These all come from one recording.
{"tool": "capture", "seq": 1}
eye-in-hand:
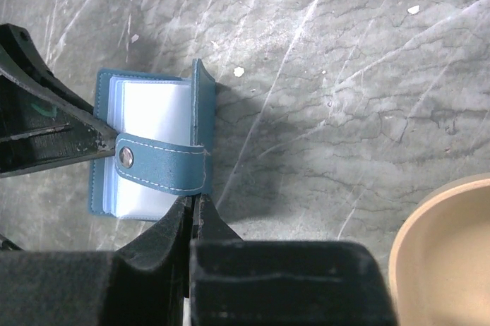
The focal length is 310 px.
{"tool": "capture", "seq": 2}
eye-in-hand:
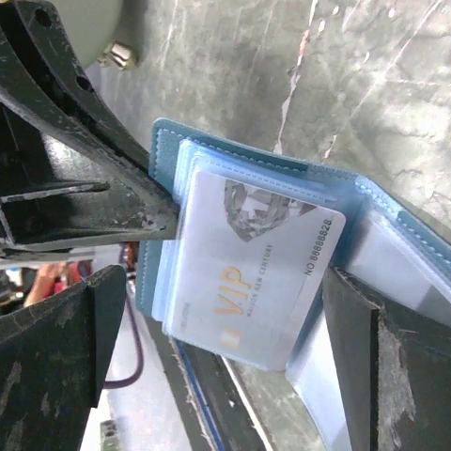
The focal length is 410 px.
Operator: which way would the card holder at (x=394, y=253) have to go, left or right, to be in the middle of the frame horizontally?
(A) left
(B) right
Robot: (A) left
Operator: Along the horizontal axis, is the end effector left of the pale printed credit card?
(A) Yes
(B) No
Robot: (A) Yes
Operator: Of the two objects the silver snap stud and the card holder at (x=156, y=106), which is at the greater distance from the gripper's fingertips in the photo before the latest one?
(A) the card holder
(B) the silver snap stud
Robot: (A) the card holder
